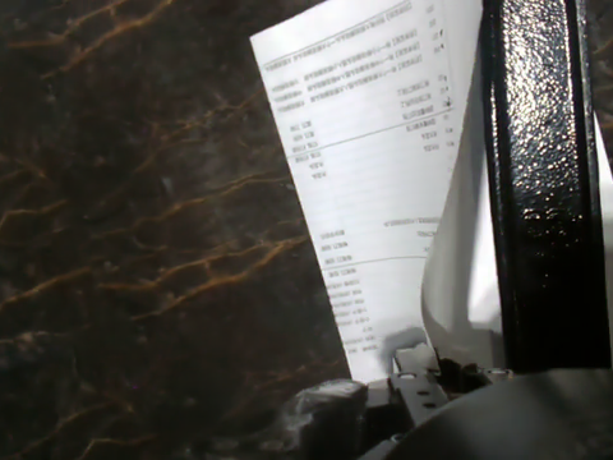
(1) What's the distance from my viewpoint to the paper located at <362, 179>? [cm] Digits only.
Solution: 29
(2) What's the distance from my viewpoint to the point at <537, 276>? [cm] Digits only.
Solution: 26
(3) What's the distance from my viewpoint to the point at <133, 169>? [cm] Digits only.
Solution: 33
